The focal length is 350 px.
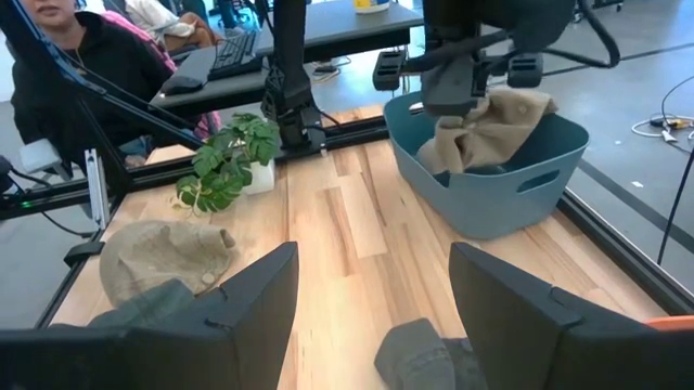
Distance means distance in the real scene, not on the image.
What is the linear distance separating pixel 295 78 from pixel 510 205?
1.332 ft

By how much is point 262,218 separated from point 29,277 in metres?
1.931

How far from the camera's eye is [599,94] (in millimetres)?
2481

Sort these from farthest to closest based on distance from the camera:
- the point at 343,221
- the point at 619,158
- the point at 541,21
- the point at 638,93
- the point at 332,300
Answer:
the point at 638,93 > the point at 619,158 > the point at 343,221 > the point at 332,300 > the point at 541,21

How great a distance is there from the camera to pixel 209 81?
1006mm

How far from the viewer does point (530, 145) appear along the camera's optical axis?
0.498 metres

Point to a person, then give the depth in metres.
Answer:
[65,54], 0.581 metres

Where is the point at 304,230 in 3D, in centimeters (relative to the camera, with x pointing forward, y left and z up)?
(54.4, 6.1, -5.1)

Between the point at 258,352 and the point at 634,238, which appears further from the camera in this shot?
the point at 634,238

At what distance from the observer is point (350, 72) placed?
3.385 m

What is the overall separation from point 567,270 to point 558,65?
3273 millimetres

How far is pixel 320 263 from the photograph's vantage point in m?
0.483

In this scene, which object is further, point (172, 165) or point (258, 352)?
point (172, 165)

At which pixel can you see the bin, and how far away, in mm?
[488, 200], 403 mm

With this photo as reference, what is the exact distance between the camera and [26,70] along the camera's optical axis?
558mm

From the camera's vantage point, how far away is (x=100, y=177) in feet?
2.132

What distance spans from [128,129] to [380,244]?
0.552 meters

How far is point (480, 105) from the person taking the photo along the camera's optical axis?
0.465 metres

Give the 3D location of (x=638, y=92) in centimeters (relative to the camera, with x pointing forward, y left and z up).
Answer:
(241.9, -204.2, 72.6)
